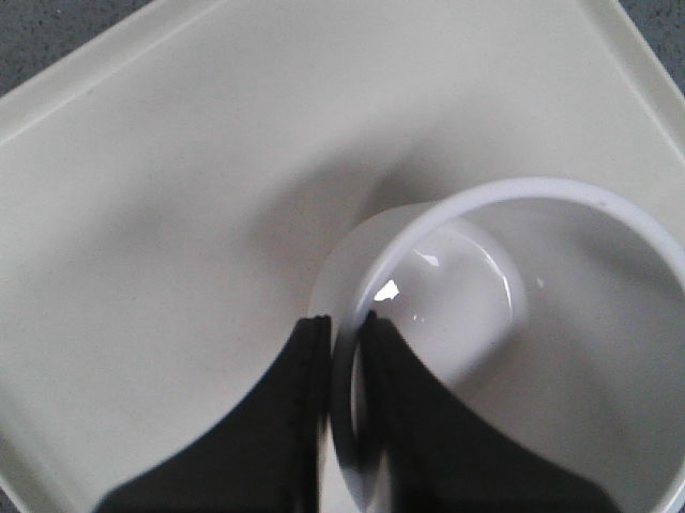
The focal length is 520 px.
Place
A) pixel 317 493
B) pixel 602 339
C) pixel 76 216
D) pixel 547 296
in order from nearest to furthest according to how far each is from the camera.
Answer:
1. pixel 317 493
2. pixel 602 339
3. pixel 547 296
4. pixel 76 216

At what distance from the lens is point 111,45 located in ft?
0.661

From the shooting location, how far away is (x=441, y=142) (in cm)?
22.3

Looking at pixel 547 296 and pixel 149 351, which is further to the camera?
pixel 149 351

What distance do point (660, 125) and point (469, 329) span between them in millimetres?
132

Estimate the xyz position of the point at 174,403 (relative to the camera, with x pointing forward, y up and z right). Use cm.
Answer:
(20.5, -6.6, -6.5)

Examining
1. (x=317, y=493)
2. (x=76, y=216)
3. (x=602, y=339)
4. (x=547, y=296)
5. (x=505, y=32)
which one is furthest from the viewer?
(x=505, y=32)

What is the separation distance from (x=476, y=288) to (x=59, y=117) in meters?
0.172

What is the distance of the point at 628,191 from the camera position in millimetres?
232

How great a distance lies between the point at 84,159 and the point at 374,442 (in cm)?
16.8

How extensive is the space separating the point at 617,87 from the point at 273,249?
0.546 ft

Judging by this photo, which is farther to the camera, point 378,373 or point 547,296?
point 547,296

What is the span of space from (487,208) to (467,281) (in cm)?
4.0

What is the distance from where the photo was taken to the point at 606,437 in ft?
0.491

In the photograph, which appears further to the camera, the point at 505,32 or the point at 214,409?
the point at 505,32

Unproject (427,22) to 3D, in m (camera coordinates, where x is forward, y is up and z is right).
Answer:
(0.224, 0.089, 0.036)

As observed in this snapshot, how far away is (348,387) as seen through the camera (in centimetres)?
11.1

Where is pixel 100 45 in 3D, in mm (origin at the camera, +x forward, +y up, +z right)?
(199, 71, -92)

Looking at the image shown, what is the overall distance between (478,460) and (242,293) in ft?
0.508

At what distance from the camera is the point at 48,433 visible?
7.82 inches

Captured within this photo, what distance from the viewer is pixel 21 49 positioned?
0.206 metres

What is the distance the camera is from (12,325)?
19.9cm

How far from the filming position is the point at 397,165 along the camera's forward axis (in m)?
0.220
